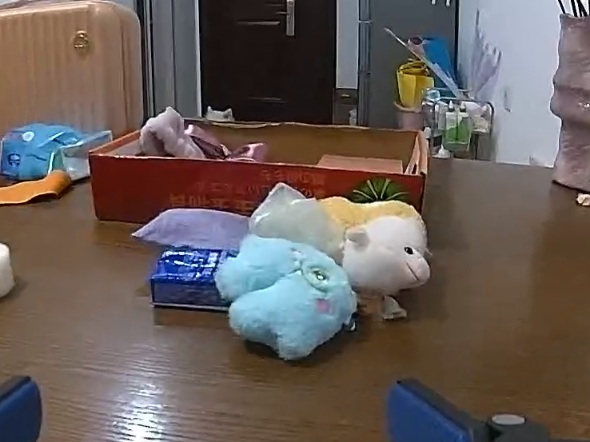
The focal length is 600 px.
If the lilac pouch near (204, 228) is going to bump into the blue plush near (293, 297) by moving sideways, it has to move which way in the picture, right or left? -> Right.
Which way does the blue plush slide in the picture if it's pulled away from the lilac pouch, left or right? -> Right.
